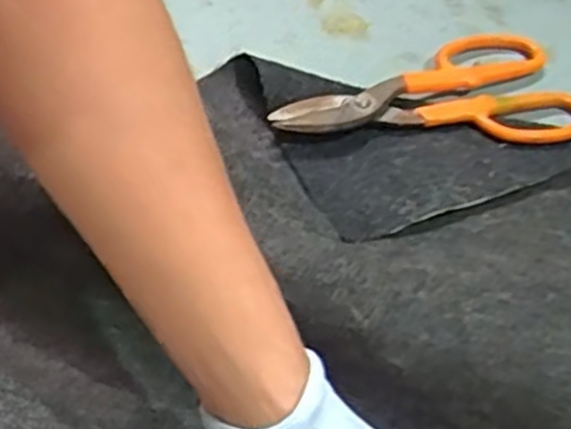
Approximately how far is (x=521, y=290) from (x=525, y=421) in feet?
0.236

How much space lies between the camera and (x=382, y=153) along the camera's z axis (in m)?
0.603

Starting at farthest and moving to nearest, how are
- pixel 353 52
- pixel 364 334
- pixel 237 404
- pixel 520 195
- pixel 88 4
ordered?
pixel 353 52, pixel 520 195, pixel 364 334, pixel 237 404, pixel 88 4

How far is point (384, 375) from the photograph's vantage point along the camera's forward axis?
441mm

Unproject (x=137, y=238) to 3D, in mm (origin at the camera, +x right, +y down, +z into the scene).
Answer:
(-62, 10, 317)

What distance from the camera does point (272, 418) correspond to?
320 mm

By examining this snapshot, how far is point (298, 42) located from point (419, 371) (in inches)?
13.94

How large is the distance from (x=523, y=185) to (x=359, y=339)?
0.225 m

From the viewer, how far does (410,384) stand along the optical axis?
0.441 m

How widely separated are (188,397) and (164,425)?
0.024 meters

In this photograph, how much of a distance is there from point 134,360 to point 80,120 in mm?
218

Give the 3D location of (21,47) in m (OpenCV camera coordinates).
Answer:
(-0.104, -0.066, 0.298)

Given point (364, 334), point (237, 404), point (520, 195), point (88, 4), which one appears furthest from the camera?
point (520, 195)

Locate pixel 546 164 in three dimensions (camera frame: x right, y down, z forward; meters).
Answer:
(0.192, -0.037, 0.608)

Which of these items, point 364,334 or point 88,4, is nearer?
point 88,4

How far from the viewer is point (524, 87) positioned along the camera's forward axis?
66.1 centimetres

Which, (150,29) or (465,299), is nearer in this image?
(150,29)

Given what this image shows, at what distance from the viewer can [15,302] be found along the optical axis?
0.485 meters

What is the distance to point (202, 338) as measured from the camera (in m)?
0.325

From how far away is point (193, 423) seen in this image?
1.506ft

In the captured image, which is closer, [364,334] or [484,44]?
[364,334]

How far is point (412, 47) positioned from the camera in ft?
2.266
